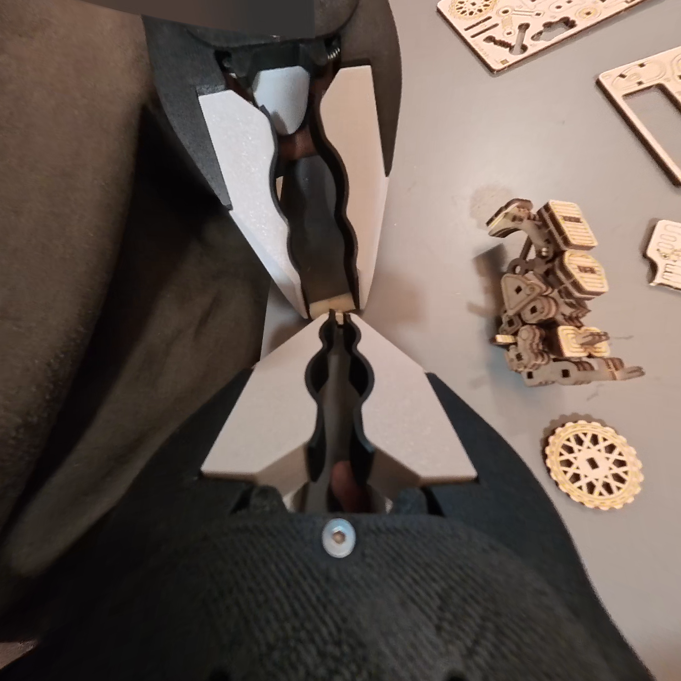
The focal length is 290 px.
### Estimate depth: the point at <675, 33>. Report lengths in centimeters. A rough figure will do.
17 cm

### What's the spatial distance between the point at <675, 33> and the point at <614, 416>? Report lengths in centimeters. A rough figure will do.
24 cm

### How far from the camera would you say the point at <656, 611> is? Report lengths in centimeters. A rough figure will do.
10 cm

### Less than 30 cm from the camera: is that where the point at <132, 73> is? Reply YES or NO.
YES

### How far apart, point to point, are the point at <132, 73> and the point at <205, 253>? Report lengths in centimeters. A rough figure will do.
8 cm

### How far does the point at <306, 571> lie from the point of view of this shot? Report lengths in centimeters. A rough figure will do.
5 cm

### which one is more distant the point at <226, 235> or the point at <614, 416>
the point at <226, 235>

